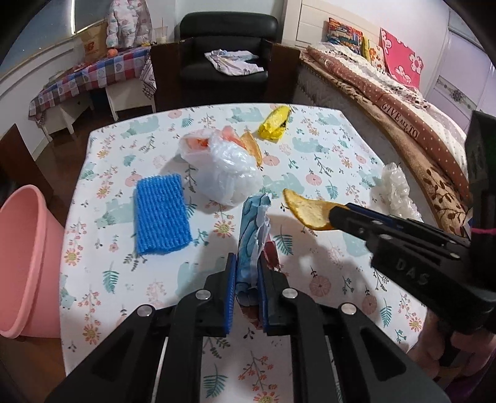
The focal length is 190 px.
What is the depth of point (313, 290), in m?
0.158
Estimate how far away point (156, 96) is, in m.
0.996
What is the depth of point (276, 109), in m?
0.293
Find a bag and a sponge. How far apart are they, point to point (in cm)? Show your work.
Bag: at (228, 177), depth ~ 17.1 cm
Sponge: at (162, 225), depth ~ 17.0 cm
Gap across the image ~ 7.7 cm
Depth gap = 17.1 - 17.0 = 0.1 cm
Total distance = sqrt(gap across the image**2 + depth gap**2) = sqrt(7.7**2 + 0.1**2) = 7.7 cm
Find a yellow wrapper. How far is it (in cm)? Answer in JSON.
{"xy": [272, 128], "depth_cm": 26.6}
